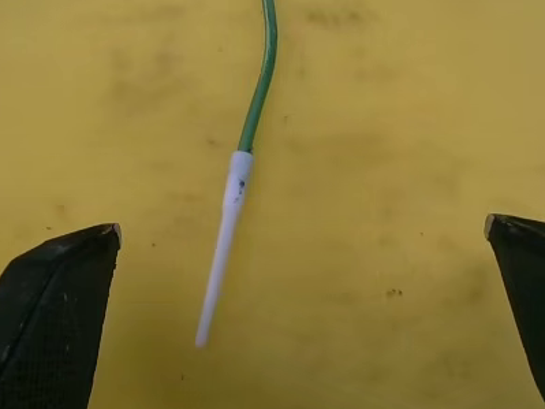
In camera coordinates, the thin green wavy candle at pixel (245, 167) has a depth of 0.13 m.
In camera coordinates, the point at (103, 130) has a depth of 0.13 m.
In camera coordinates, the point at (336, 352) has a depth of 0.11 m.
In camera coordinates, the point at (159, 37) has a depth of 0.14 m.
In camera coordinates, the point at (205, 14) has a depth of 0.14 m.
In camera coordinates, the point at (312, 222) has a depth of 0.13 m.
